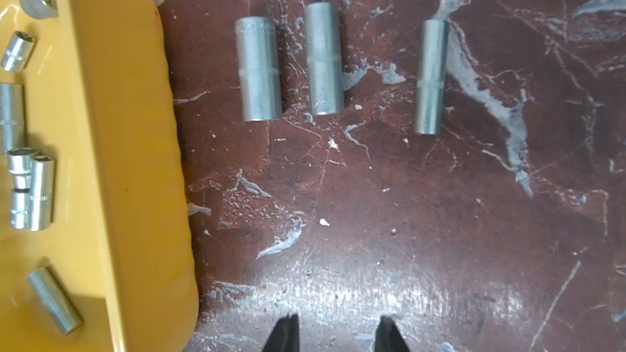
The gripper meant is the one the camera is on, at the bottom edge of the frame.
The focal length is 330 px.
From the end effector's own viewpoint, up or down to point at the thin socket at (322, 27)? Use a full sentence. As shown by the wrist cam, the gripper reaches the thin socket at (322, 27) in aim by moving up.
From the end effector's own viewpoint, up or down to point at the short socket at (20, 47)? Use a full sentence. As shown by the wrist cam, the gripper reaches the short socket at (20, 47) in aim by moving up.
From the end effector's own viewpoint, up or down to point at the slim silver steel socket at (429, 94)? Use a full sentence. As shown by the wrist cam, the gripper reaches the slim silver steel socket at (429, 94) in aim by moving up.
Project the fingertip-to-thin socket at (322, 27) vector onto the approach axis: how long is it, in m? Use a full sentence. To be level with the thin socket at (322, 27), the gripper must still advance 0.096 meters.
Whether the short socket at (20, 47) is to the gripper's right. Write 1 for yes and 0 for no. 0
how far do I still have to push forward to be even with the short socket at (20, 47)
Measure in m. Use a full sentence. The remaining forward travel before the fingers are even with the short socket at (20, 47) is 0.146 meters.
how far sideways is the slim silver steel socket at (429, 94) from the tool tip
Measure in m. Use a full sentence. The lateral offset of the slim silver steel socket at (429, 94) from the gripper fingertips is 0.042 meters right.
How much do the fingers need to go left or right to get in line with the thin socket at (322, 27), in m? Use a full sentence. The TCP must translate sideways to align with the thin socket at (322, 27), by 0.006 meters left.
